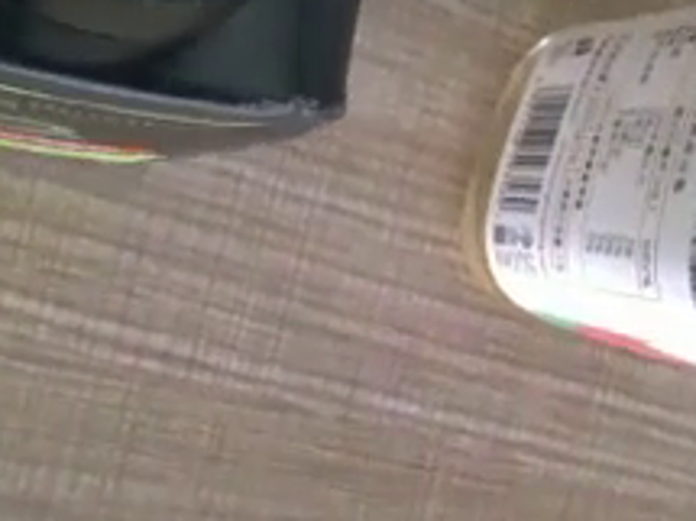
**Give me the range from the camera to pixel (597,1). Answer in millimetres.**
237

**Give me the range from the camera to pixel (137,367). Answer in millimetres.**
201

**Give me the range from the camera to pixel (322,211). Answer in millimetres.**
215

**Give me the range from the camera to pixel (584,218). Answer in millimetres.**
190

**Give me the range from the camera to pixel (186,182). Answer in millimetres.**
203

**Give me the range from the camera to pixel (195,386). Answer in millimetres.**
206

